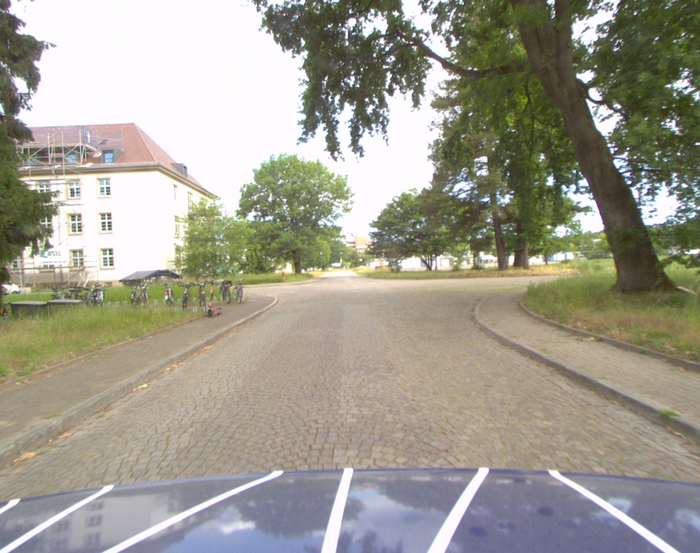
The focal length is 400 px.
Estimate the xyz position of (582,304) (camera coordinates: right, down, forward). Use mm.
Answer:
(6024, 718, 10429)

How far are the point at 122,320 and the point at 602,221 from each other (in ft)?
46.8

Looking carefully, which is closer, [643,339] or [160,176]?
[643,339]

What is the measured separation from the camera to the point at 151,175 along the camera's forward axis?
3905 cm

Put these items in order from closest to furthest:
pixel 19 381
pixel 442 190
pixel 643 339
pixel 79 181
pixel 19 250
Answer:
pixel 19 381, pixel 643 339, pixel 19 250, pixel 442 190, pixel 79 181

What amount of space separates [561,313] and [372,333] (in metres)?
4.47

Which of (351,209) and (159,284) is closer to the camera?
(159,284)

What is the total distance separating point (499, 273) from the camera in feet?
117

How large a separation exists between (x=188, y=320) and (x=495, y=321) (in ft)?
30.2

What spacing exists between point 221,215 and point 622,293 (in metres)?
35.3

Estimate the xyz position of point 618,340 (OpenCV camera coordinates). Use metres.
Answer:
(4.52, 1.07, 6.78)

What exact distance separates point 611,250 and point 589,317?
12.4 feet

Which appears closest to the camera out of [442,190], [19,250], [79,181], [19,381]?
[19,381]

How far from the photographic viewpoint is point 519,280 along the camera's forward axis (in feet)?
96.6

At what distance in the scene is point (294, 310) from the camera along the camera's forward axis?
51.1 ft

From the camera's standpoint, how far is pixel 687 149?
11133mm

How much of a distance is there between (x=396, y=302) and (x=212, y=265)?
88.2ft

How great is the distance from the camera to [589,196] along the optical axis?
47.2 feet

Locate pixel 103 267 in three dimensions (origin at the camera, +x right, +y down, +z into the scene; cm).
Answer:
(-2456, -90, 3978)

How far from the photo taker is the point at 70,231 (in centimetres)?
3909

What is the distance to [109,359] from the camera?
797cm

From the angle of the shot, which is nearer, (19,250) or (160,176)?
(19,250)

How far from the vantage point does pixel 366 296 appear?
2002 cm
